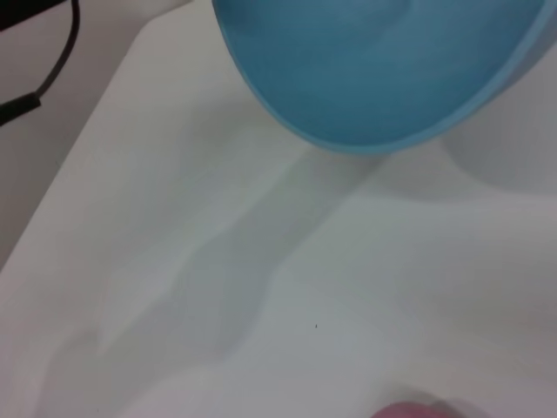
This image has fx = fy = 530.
depth difference (the spot at (x=188, y=16) farther than the spot at (x=314, y=214)) = 30.0 cm
more remote of the spot at (x=314, y=158) and the spot at (x=530, y=386) = The spot at (x=314, y=158)
the spot at (x=539, y=255) distance from lens = 22.2 cm
which nearer the spot at (x=258, y=207) or the spot at (x=21, y=338) = The spot at (x=258, y=207)
the spot at (x=530, y=386) to the spot at (x=258, y=207) dist = 20.1 cm
the spot at (x=21, y=338) → the spot at (x=314, y=214) length = 34.7 cm
